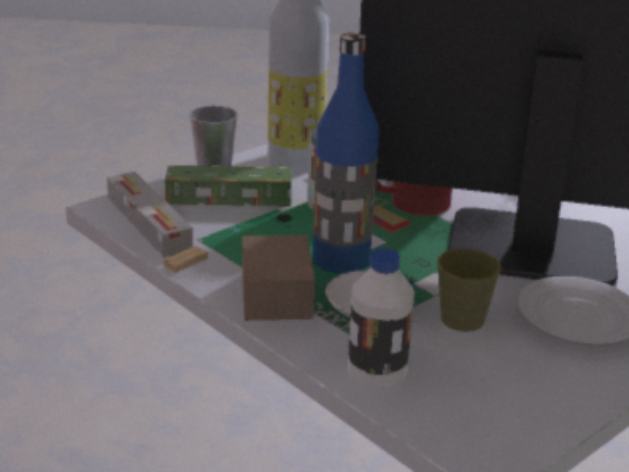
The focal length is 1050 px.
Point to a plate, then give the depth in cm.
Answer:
[580, 310], 126.9 cm

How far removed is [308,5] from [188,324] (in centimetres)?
138.6

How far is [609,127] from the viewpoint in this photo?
130.4 centimetres

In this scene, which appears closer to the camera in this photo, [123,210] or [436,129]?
[436,129]

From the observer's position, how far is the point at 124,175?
1.489m

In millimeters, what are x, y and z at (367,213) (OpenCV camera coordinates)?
(67, -28, 1308)

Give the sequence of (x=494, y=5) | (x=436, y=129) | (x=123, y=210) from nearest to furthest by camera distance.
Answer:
1. (x=494, y=5)
2. (x=436, y=129)
3. (x=123, y=210)

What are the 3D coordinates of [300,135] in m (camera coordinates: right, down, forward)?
(-0.020, -0.150, 1.565)

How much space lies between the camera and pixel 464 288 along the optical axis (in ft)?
3.906

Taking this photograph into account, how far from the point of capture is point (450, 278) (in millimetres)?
1193

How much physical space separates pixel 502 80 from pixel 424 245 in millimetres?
249

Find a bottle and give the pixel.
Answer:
(296, 70)

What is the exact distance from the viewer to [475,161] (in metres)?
1.362

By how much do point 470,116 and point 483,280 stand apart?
0.253m

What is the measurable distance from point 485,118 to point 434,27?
13.5 centimetres

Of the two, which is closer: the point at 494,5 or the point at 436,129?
the point at 494,5

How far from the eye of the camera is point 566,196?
1.359 meters

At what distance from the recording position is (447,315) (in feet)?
4.028

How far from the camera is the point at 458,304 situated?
1.207 m

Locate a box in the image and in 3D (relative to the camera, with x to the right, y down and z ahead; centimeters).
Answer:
(227, 185), at (-12.1, -7.2, 147.5)
